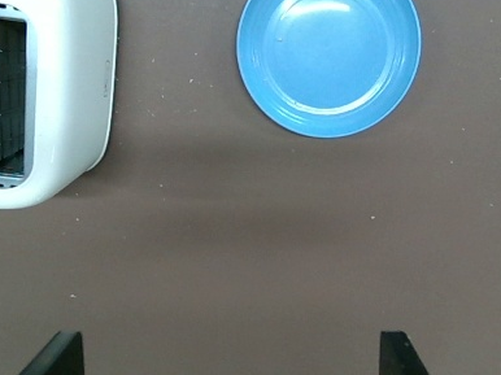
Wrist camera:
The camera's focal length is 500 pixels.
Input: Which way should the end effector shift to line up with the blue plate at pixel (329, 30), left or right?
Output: I'd say right.
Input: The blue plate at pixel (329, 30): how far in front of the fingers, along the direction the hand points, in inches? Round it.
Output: The blue plate at pixel (329, 30) is 16 in ahead.
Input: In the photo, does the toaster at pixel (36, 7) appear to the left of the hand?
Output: Yep
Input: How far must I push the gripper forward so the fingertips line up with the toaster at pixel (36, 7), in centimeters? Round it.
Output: Around 24 cm forward.
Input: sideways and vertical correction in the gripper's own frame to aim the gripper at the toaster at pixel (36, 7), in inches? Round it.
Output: To center the toaster at pixel (36, 7) on the tool axis, the gripper moves 7 in left and 6 in up.
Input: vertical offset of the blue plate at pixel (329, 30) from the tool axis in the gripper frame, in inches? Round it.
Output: For the arm to point straight at the blue plate at pixel (329, 30), its up/down shift in the gripper's frame is 6 in up.
